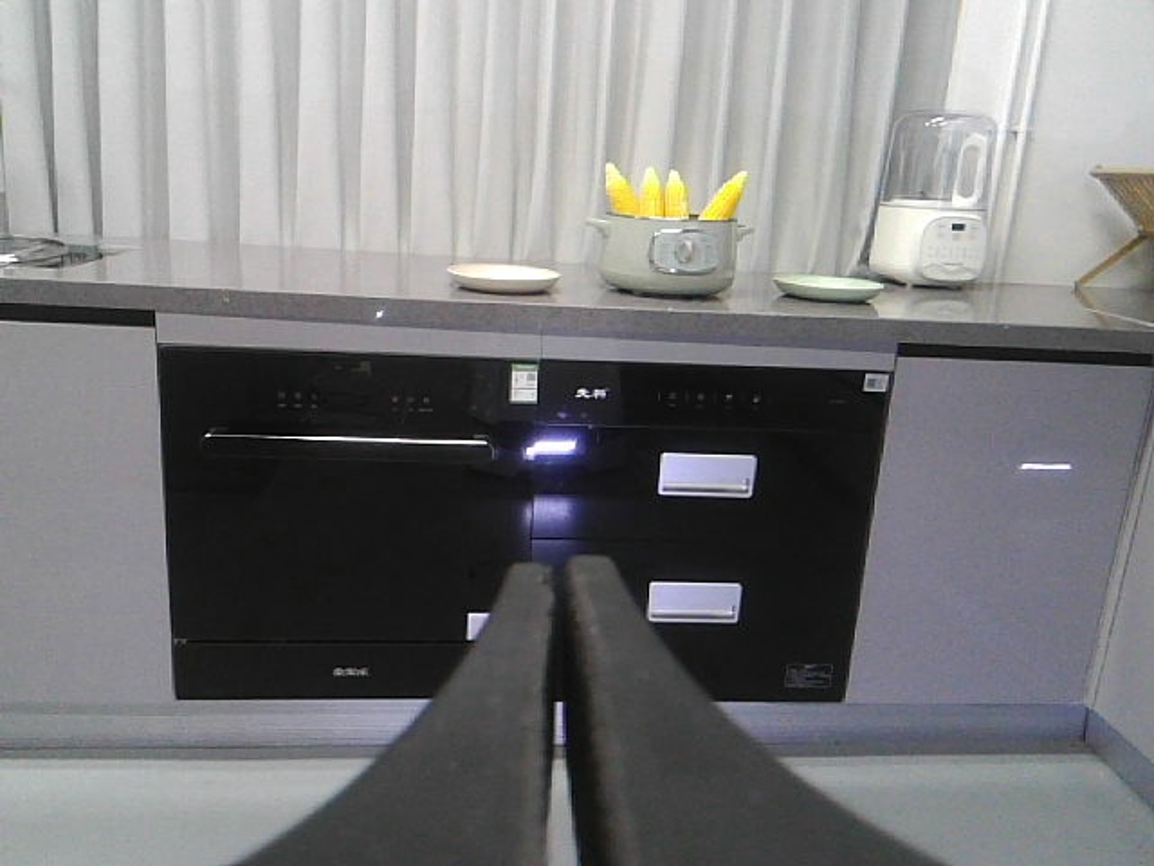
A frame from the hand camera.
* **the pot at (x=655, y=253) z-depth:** 1.49 m.
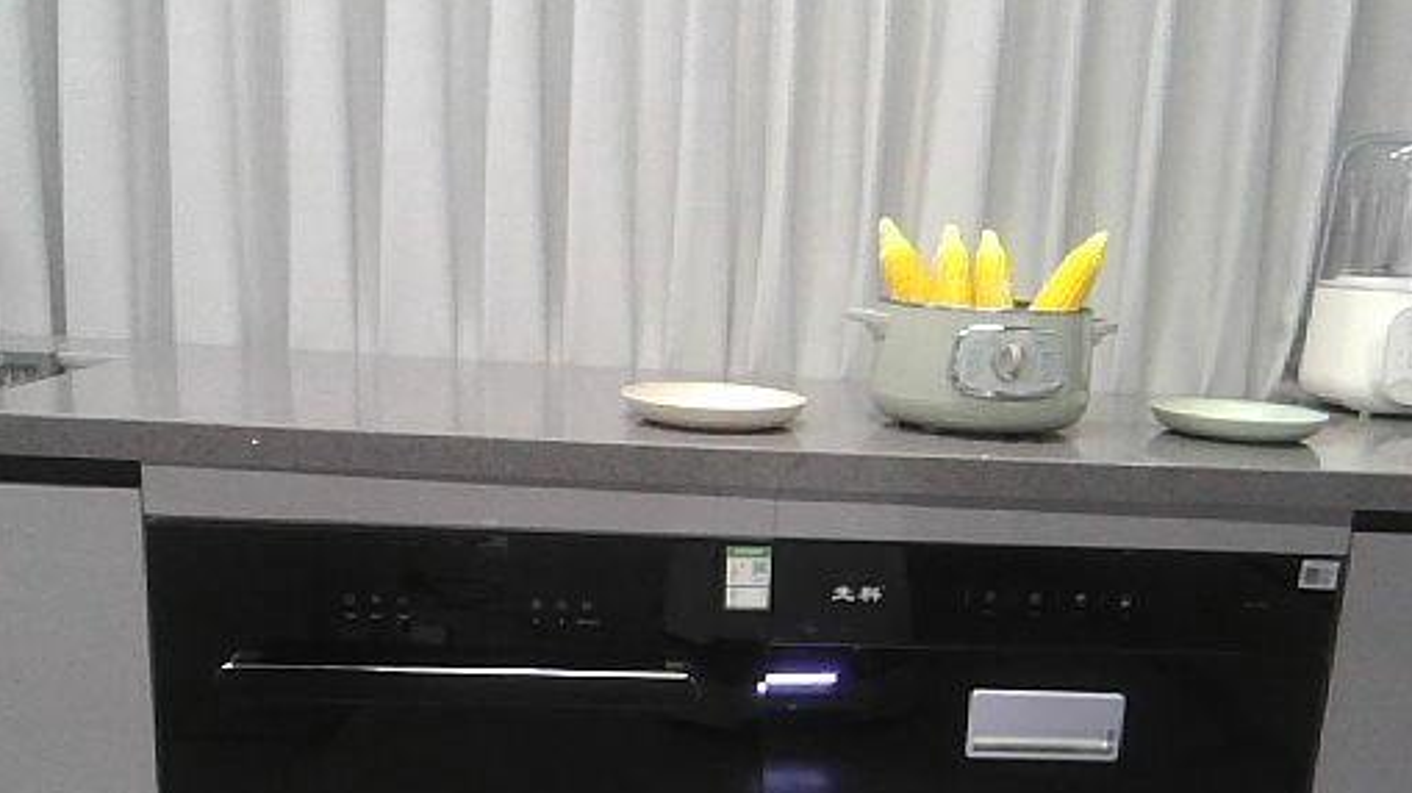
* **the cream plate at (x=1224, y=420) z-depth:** 1.51 m.
